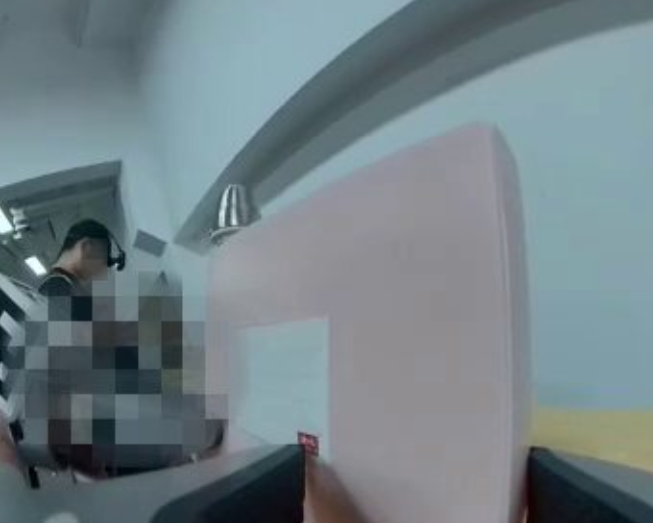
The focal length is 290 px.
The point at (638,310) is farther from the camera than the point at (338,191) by 11 in.
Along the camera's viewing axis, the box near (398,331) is 3 in out.
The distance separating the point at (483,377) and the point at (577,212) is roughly 26 in.
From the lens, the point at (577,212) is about 19 in away.
